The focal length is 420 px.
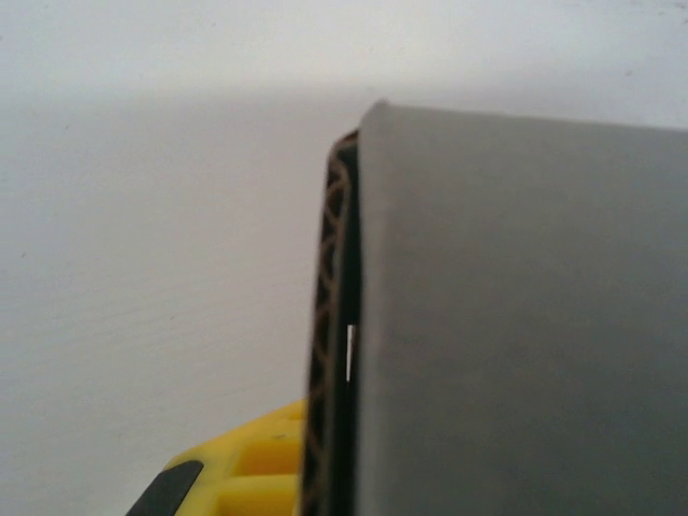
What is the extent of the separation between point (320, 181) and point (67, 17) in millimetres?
118

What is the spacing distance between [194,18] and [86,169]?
8.5cm

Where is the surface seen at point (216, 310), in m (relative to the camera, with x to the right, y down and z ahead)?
(-0.043, 0.018, 0.147)

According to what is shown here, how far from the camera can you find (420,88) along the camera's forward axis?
0.696ft

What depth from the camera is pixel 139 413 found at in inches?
5.09

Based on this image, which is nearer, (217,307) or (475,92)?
(217,307)

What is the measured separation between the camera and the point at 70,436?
0.122 metres

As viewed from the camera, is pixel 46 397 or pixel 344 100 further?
pixel 344 100

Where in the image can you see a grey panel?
(516, 324)

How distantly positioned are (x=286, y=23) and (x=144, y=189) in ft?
0.355

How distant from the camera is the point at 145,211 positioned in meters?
0.150

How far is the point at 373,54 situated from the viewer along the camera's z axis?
0.688 feet

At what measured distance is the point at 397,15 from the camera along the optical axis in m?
0.224

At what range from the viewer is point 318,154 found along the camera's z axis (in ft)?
0.592

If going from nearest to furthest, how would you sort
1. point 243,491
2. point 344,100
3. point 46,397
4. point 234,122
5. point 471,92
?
point 243,491 < point 46,397 < point 234,122 < point 344,100 < point 471,92

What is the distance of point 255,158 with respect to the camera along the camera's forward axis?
170 mm

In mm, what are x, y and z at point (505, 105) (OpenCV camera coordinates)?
(90, -83, 229)

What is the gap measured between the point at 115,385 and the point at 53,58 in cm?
12.4
